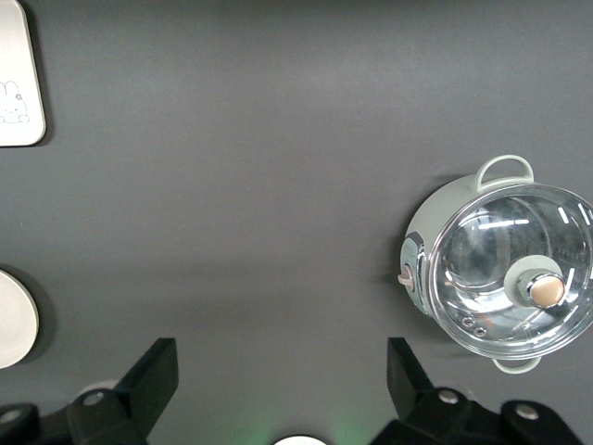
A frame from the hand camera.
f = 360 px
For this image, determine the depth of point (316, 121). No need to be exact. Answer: 56 centimeters
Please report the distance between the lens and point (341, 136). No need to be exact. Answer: 56 centimeters
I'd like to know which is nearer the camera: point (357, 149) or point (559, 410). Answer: point (357, 149)
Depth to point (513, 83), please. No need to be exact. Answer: 54 centimeters
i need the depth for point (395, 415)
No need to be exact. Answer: 66 centimeters
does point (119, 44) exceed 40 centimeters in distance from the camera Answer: yes
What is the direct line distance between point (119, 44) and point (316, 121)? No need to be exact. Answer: 32 centimeters
